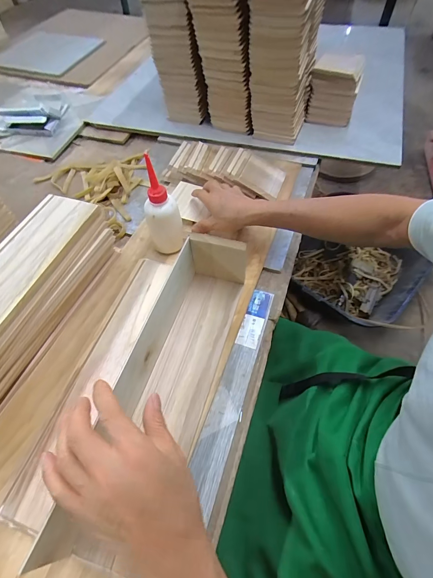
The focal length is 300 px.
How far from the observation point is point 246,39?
0.555 metres

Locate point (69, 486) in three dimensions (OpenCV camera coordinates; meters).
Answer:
(-0.111, 0.149, 0.226)

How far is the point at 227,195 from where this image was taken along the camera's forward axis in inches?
20.60

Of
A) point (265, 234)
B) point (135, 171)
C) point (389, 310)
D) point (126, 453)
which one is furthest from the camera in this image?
point (389, 310)

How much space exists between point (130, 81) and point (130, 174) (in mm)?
526

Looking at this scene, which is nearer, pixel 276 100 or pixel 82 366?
pixel 82 366

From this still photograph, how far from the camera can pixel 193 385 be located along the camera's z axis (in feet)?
1.332

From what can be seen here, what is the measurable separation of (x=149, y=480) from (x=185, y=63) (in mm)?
795

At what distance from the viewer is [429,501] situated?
0.791 ft

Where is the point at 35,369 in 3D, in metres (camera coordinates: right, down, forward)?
(-0.260, 0.115, 0.430)

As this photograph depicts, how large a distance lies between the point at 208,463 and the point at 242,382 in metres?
0.109

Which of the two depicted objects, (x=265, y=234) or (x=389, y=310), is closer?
(x=265, y=234)

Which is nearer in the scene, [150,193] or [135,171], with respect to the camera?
[150,193]

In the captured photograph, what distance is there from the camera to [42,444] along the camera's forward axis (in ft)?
1.208

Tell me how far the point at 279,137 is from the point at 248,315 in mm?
476

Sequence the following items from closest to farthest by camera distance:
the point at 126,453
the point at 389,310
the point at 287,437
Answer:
the point at 126,453 < the point at 287,437 < the point at 389,310

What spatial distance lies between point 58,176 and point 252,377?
60.9cm

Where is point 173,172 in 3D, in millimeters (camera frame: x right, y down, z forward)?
(-94, -253, 652)

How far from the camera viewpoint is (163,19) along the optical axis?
2.059 feet

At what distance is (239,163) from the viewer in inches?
24.20

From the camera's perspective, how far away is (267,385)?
0.581m

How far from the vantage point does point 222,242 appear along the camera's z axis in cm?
42.0

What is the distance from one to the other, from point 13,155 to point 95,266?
49.3cm
